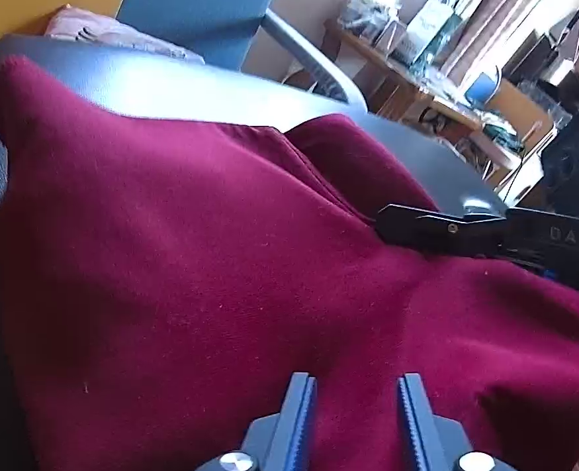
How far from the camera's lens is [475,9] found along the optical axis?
1.379m

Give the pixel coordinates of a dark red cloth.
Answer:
(206, 265)

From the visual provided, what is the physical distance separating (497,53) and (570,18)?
0.418 meters

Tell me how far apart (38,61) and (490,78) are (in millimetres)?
2029

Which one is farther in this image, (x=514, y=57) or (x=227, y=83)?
(x=514, y=57)

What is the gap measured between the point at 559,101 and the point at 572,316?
2603mm

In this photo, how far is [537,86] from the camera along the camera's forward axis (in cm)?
203.2

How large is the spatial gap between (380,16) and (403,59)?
0.176m

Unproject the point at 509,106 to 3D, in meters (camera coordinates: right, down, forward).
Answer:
(1.161, -0.734, 1.906)

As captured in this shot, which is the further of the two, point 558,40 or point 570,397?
point 558,40

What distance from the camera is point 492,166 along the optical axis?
1939 millimetres

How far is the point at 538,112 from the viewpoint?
5.961ft

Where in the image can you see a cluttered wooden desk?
(431, 79)

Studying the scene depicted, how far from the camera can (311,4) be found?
1283 mm

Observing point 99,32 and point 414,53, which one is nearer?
point 99,32

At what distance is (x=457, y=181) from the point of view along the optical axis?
0.650 meters

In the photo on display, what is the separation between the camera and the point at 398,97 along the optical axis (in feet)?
3.852

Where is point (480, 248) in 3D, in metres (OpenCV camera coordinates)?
(0.085, 0.005, 0.168)

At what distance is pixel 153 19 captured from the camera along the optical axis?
80.9cm
